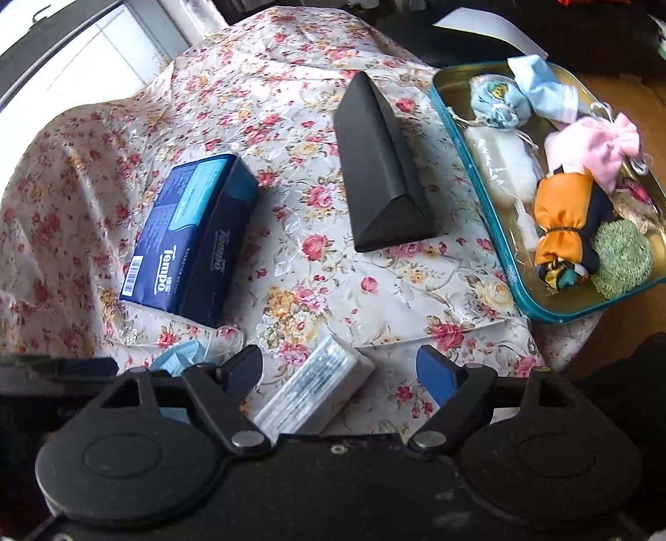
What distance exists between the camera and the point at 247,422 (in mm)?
67

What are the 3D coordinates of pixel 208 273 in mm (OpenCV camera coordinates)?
(-106, -2, 238)

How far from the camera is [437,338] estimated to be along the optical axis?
0.197 metres

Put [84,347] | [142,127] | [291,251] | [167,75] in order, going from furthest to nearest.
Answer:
[167,75], [142,127], [84,347], [291,251]

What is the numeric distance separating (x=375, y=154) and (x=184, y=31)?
1.307 meters

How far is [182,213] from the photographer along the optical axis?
23.7cm

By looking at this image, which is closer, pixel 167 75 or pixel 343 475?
pixel 343 475

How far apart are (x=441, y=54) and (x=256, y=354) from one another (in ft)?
2.000

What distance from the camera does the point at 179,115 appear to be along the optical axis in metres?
0.450

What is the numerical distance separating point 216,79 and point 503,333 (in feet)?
1.932

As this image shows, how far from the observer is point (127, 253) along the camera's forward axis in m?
0.337

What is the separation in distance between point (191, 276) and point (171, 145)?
0.304 m

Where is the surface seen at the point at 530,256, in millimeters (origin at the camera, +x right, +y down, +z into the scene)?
(146, -14, 204)

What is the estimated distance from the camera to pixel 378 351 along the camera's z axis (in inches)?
8.08

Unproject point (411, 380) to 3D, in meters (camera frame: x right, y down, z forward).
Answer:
(0.048, 0.069, 0.192)

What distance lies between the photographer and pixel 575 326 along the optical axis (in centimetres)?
20.1

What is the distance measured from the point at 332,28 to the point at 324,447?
595 millimetres

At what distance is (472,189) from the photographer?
0.247m

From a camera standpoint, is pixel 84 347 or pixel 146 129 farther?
pixel 146 129

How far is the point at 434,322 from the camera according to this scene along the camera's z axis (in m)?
0.203

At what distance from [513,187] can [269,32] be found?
1.634 feet

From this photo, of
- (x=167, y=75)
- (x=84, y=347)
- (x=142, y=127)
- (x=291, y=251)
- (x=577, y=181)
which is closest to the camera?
(x=577, y=181)

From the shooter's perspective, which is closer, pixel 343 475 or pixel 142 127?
pixel 343 475
